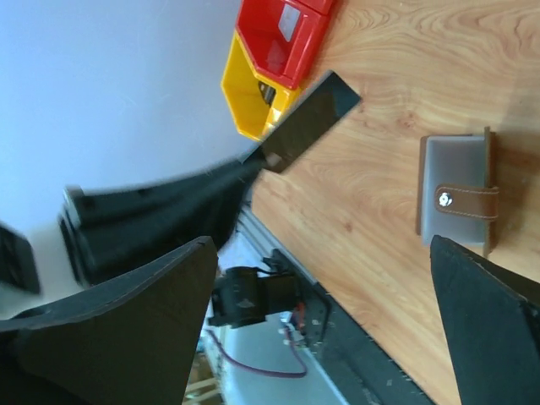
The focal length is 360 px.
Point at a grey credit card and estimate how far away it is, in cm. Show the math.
Position in the image: (324, 103)
Opposite edges: (264, 158), (346, 84)
Apparent span = √((346 - 264)² + (158 - 84)²) = 110 px
Physical span ≈ 7.5 cm
Depth = focal length × physical span / apparent span = 360 × 7.5 / 110 = 24.5 cm
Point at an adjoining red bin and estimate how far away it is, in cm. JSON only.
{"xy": [280, 25], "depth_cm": 63.8}
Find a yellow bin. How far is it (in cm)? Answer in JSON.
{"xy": [250, 89], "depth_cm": 71.2}
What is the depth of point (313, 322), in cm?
57.9
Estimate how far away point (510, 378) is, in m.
0.081
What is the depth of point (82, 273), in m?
0.214
